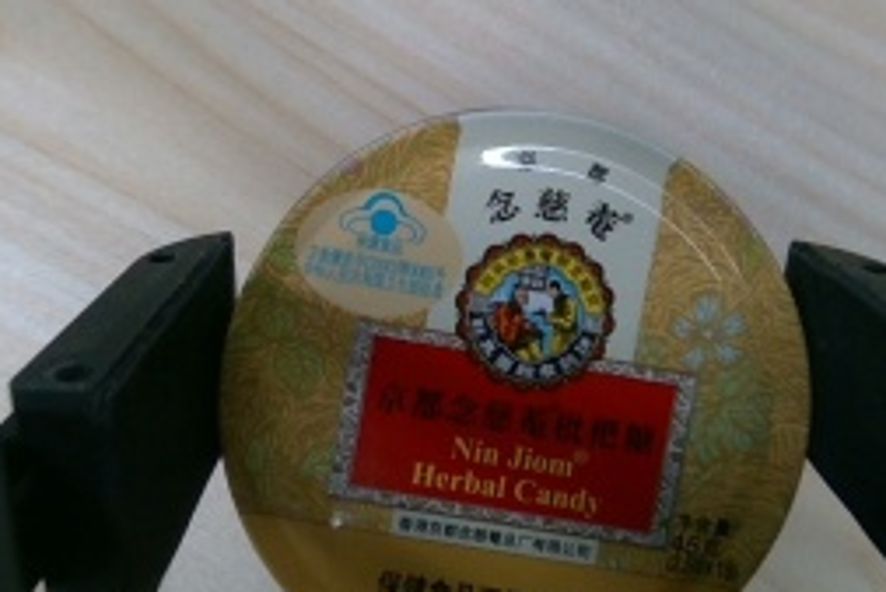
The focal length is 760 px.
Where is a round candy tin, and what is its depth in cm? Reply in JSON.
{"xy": [516, 359], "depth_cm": 8.0}
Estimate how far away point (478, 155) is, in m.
0.080
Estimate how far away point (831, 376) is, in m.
0.086
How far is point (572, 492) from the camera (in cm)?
8.1
